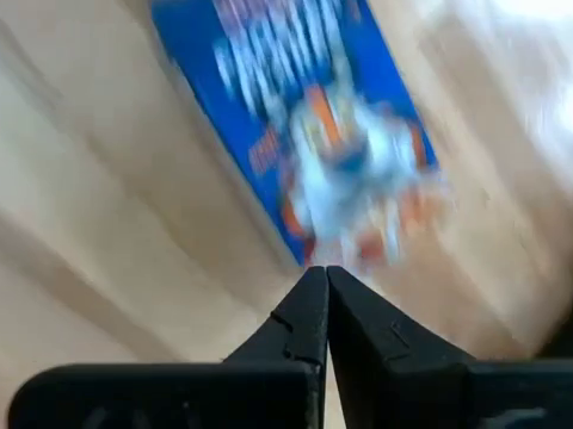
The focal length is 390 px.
Depth ordering question: the spot at pixel x=571, y=349 in front of the spot at pixel x=17, y=265 relative to the camera? True or false?
Answer: false
How far away from the viewer does the spot at pixel x=484, y=44 sit?
Answer: 20.9 centimetres
Could you estimate how far the spot at pixel x=439, y=114 is from the camera?
Answer: 20.4 centimetres
what is distance of the spot at pixel x=469, y=145 to the camera
Answer: 21.2 centimetres
In this picture, how far from the camera is the spot at pixel x=457, y=185?
Answer: 21.2 centimetres
How distant is the spot at pixel x=571, y=349 from the spot at pixel x=17, y=265?
Answer: 30.0 centimetres
Tell me the distance from the camera to the spot at pixel x=180, y=348.
Answer: 17.2 centimetres
